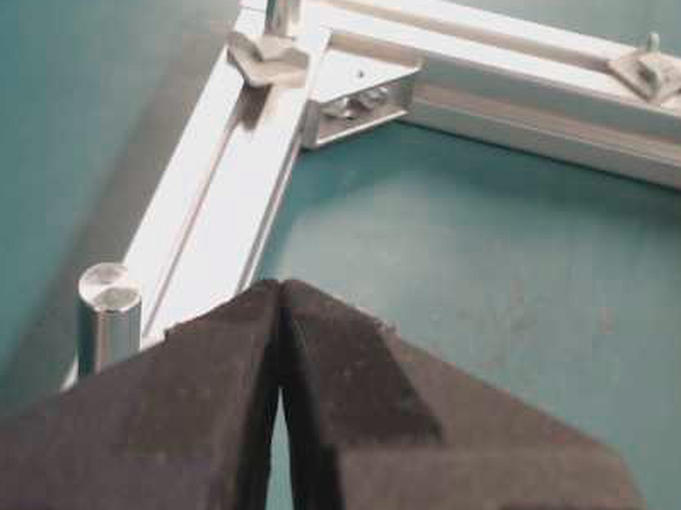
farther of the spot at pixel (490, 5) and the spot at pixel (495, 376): the spot at pixel (490, 5)
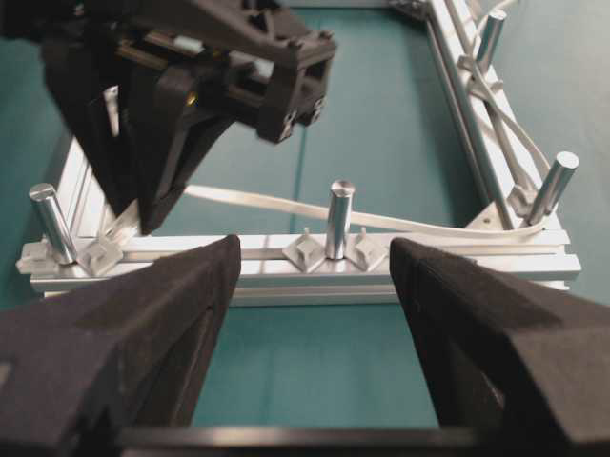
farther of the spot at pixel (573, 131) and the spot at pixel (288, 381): the spot at pixel (573, 131)
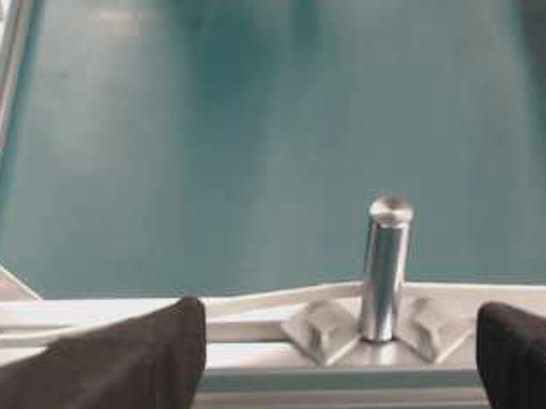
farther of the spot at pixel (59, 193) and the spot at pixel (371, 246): the spot at pixel (59, 193)
